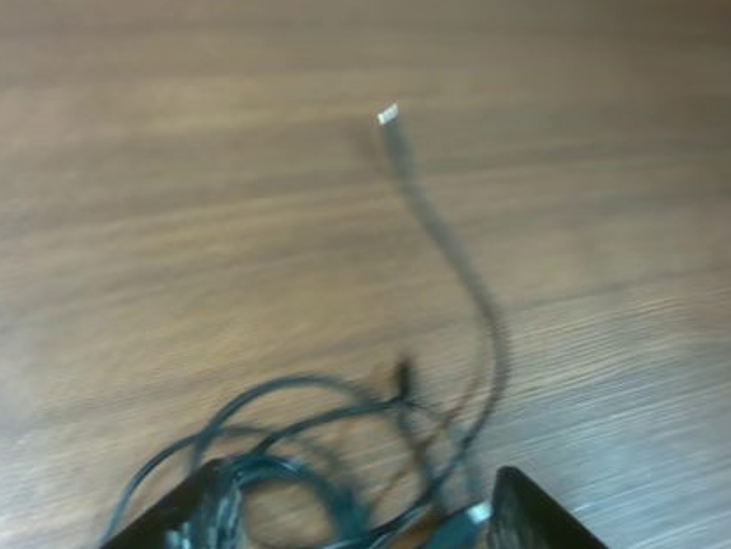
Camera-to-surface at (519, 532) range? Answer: 7.7cm.
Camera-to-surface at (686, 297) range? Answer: 36.9cm.
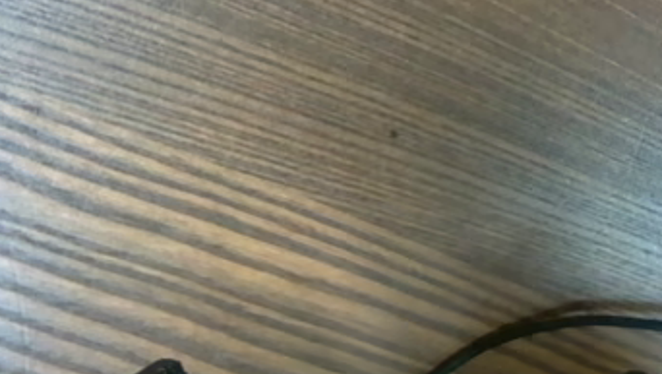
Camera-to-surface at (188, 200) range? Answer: 16.8cm.
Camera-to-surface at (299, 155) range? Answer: 17.0cm.
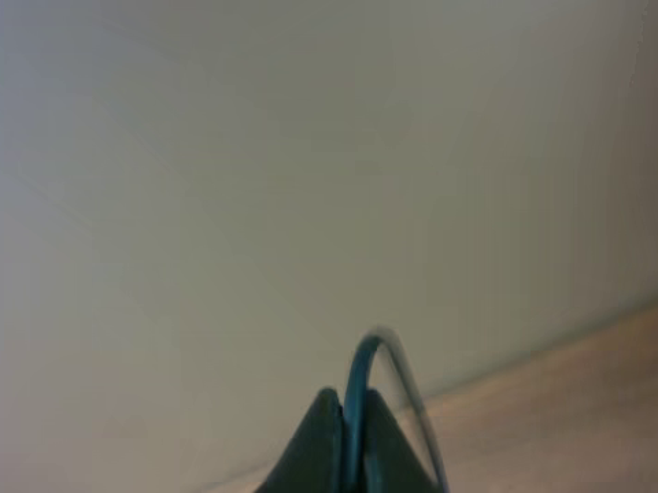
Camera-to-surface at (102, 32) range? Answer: 43.3cm.
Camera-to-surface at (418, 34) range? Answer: 43.6cm.
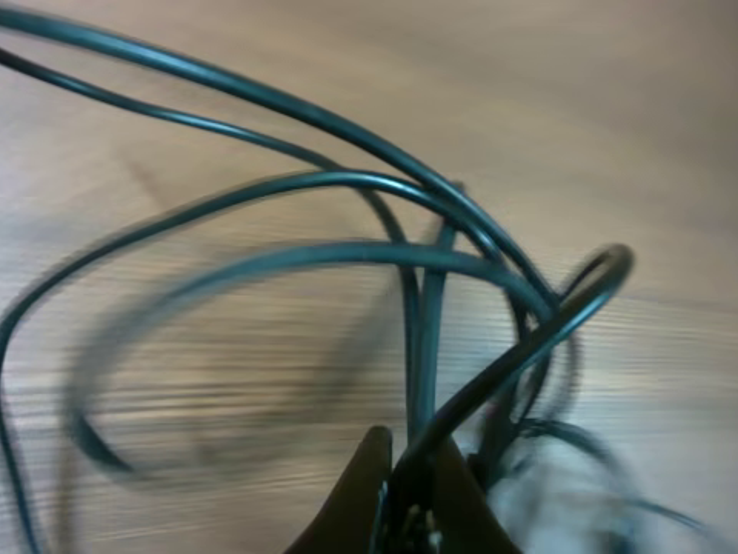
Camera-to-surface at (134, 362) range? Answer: 16.0cm.
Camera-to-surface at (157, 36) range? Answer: 18.2cm.
